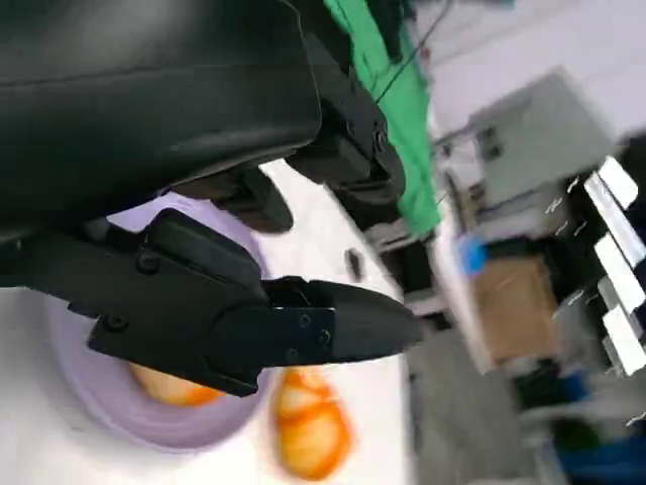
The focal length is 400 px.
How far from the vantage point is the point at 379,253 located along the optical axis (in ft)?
3.161

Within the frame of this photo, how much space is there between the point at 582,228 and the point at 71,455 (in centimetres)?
539.3

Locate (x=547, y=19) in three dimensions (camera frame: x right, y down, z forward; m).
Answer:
(0.934, -0.961, 1.675)

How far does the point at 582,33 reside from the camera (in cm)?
167.8

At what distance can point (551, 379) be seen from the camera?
4.346 metres

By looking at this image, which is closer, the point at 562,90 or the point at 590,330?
the point at 562,90

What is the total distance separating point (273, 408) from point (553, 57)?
6.594ft

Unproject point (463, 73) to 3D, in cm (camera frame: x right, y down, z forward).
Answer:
(64.2, -81.4, 187.5)

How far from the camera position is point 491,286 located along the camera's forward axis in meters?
1.339

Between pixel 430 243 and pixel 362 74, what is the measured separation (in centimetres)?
41.5

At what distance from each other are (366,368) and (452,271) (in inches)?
23.48

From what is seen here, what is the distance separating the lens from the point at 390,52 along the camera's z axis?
1.005 meters

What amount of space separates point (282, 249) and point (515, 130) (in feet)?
3.619

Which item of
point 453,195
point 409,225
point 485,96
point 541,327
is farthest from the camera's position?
point 485,96

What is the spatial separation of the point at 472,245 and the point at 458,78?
1016 mm

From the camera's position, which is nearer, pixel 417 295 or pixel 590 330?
pixel 417 295

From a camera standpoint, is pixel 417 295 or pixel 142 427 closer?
pixel 142 427

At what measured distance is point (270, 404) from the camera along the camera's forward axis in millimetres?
357

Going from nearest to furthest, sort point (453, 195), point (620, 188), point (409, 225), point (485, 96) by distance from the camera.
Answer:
point (409, 225) < point (453, 195) < point (485, 96) < point (620, 188)

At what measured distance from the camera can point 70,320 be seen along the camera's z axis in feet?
0.707

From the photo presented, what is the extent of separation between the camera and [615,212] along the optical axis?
4.244m

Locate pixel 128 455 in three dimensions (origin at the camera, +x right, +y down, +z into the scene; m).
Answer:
(-0.118, 0.126, 0.233)

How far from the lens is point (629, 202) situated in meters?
4.149
